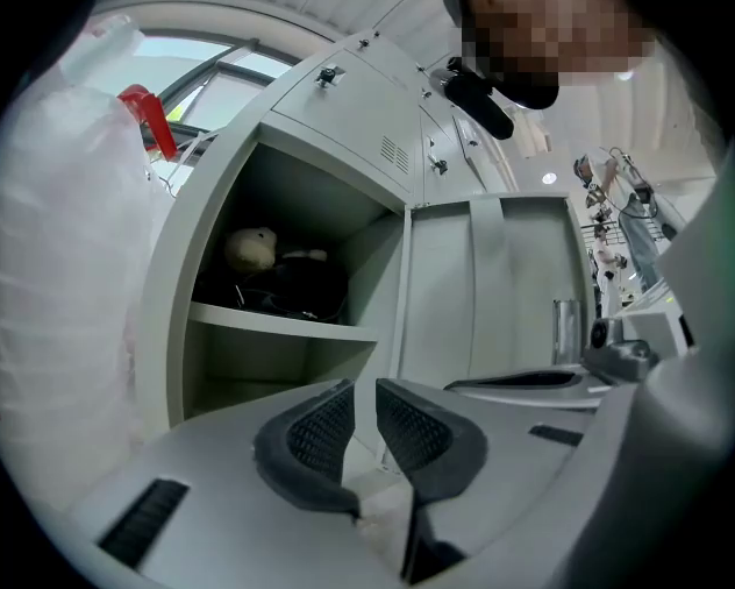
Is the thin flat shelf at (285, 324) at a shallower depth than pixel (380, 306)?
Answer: yes
